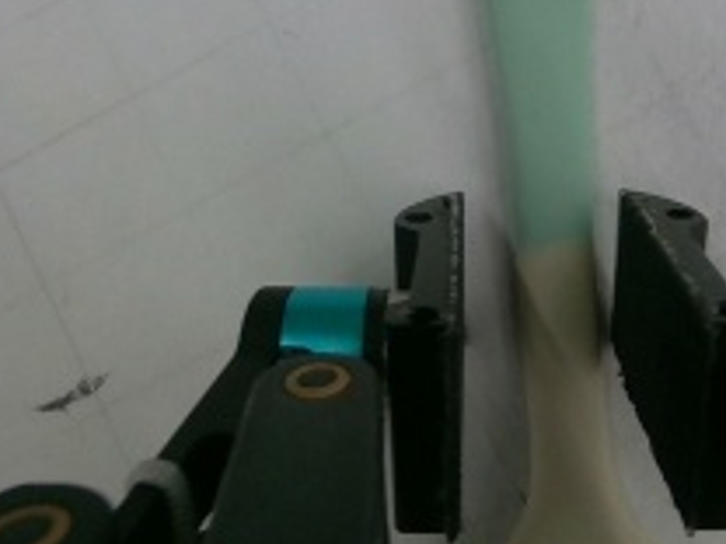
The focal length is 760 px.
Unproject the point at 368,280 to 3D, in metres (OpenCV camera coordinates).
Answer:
(0.001, 0.001, 0.112)

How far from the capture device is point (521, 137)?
10.9cm

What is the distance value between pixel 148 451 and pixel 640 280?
75mm

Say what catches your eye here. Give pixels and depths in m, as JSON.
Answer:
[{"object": "mint-handled spatula", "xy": [528, 40], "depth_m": 0.109}]

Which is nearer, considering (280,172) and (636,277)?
(636,277)

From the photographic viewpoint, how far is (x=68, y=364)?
0.392 ft

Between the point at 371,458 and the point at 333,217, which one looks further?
the point at 333,217

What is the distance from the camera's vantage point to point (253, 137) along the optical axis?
116 mm

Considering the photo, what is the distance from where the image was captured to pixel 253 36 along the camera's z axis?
117mm

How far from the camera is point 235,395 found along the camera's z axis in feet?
0.241

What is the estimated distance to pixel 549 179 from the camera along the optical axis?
0.355ft

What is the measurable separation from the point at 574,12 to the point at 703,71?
21mm

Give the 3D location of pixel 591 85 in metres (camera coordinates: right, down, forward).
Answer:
(0.034, -0.028, 0.108)

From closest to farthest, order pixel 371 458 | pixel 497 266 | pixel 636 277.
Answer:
pixel 371 458 → pixel 636 277 → pixel 497 266

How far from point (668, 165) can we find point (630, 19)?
0.90 inches

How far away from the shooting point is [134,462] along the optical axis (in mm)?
117

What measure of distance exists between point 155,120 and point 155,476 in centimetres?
6.8

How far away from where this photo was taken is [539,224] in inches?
4.23
